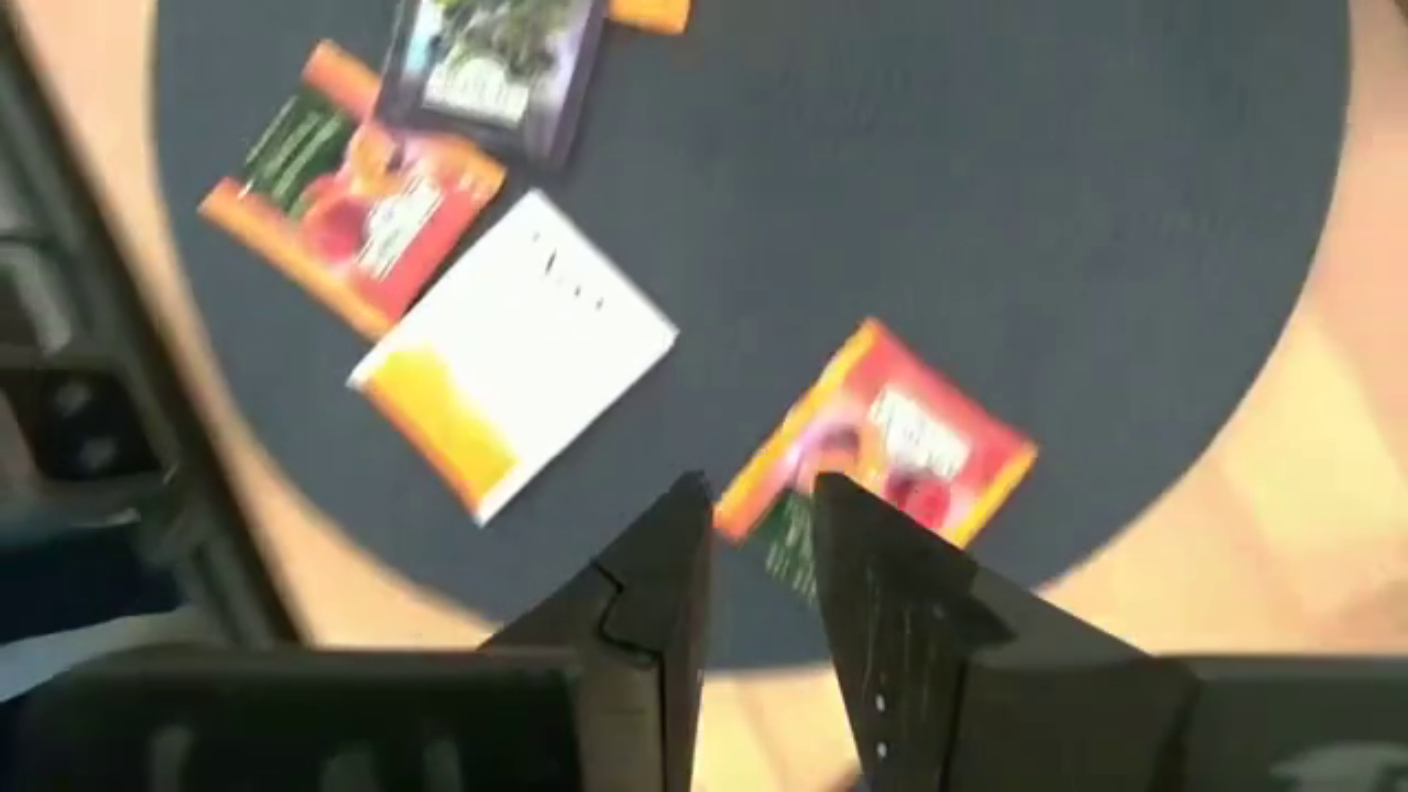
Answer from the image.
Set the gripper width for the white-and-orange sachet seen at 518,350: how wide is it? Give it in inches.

Roughly 3.3 inches

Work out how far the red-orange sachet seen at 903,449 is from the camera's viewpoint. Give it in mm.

Roughly 214 millimeters

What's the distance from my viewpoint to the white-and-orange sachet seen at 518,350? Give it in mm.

Roughly 219 millimeters

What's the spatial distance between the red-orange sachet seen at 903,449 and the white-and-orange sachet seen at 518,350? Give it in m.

Roughly 0.121 meters

